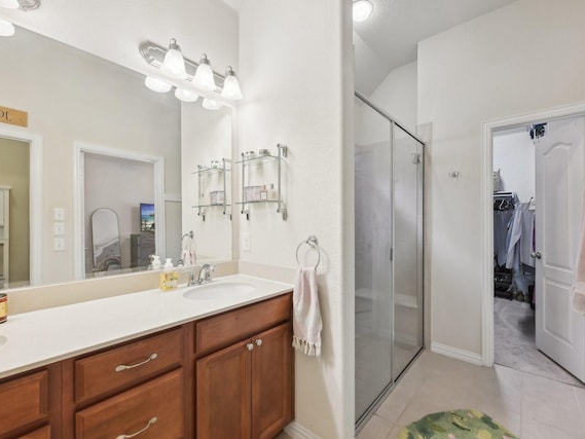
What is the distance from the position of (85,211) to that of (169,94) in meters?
0.87

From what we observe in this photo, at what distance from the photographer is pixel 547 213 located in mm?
2415

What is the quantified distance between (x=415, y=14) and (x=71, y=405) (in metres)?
3.30

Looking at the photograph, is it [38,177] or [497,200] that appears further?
[497,200]

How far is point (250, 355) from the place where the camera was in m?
1.39

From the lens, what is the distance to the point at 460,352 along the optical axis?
2.47 meters

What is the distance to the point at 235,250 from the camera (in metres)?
2.06

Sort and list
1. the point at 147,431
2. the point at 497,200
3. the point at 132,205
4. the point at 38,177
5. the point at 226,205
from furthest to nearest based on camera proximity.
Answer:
1. the point at 497,200
2. the point at 226,205
3. the point at 132,205
4. the point at 38,177
5. the point at 147,431

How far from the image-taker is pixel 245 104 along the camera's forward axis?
6.66 ft

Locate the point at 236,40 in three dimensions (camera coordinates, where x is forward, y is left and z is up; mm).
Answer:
(2064, 408, 1338)

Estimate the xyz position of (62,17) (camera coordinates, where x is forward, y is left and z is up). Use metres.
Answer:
(1.39, 1.12, 0.98)

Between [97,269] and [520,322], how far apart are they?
4.43 meters

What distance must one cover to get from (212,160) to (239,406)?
1.52 metres

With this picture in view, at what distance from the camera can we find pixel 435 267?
2.61 m

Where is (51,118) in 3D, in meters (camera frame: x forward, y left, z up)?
(1.37, 1.15, 0.48)

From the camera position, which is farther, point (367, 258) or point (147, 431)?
point (367, 258)

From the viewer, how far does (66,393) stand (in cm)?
89

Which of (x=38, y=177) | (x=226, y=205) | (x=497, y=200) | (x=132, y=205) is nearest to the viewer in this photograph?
(x=38, y=177)

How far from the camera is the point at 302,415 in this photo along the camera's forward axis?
1615 millimetres

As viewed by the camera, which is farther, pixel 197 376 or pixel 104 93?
pixel 104 93

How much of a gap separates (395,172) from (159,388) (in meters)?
2.02

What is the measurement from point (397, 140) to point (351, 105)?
2.88ft

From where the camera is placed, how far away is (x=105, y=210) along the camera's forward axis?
60.2 inches
